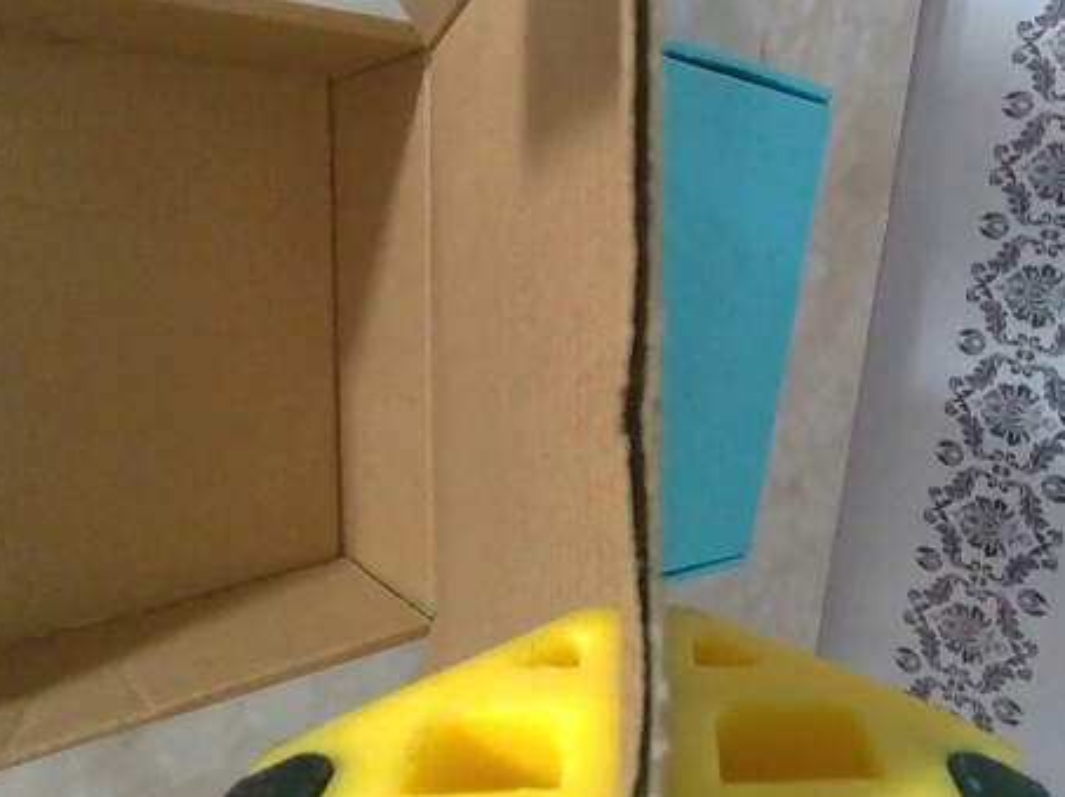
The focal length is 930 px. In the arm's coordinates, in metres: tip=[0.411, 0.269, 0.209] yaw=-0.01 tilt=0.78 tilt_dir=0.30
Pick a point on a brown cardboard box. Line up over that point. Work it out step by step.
Brown cardboard box: at (85, 323)
Spot straight below the gripper: (113, 328)
Offset right in the image ≈ -0.006 m
Offset up in the image ≈ 0.002 m
Image right, in the arm's axes = (cos(yaw), sin(yaw)) = (cos(-0.01), sin(-0.01)) = (1.000, -0.010)
Image up, in the arm's axes = (-sin(yaw), cos(yaw)) = (0.010, 1.000)
Move = offset right · image right + offset up · image up = -0.006 · (1.000, -0.010) + 0.002 · (0.010, 1.000) = (-0.006, 0.002) m
New position = tip + move = (0.411, 0.269) + (-0.006, 0.002) = (0.405, 0.271) m
Length of the move = √((-0.006)² + 0.002²) = 0.006 m
Lined up already (within 0.02 m)? 0.006 < 0.02, so yes
